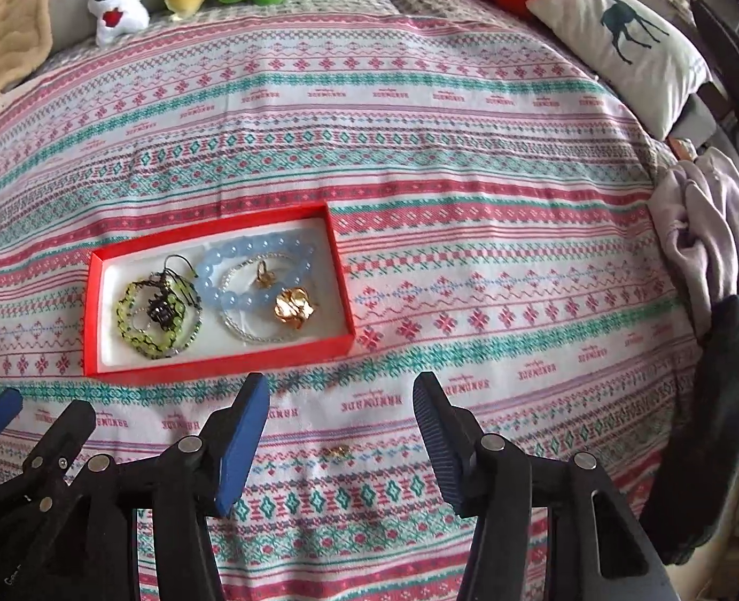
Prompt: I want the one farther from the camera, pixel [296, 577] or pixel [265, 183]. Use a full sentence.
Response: Between pixel [296, 577] and pixel [265, 183], the object deeper in the scene is pixel [265, 183].

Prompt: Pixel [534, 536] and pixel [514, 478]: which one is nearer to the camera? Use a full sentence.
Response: Of pixel [534, 536] and pixel [514, 478], the camera is closer to pixel [514, 478].

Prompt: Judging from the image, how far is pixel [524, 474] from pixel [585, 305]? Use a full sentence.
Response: The distance separating pixel [524, 474] and pixel [585, 305] is roughly 10.9 inches.

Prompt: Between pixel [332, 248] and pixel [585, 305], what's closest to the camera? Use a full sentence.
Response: Of the two, pixel [332, 248] and pixel [585, 305], the one nearest the camera is pixel [332, 248].

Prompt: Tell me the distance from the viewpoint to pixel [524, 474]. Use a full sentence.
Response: From the viewpoint of this photo, pixel [524, 474] is 2.6 inches away.

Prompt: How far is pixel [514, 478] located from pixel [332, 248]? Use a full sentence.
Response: As the crow flies, pixel [514, 478] to pixel [332, 248] is 6.8 inches.

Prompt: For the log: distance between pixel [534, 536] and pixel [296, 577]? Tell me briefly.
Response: Straight-line distance, pixel [534, 536] to pixel [296, 577]: 7.5 inches.

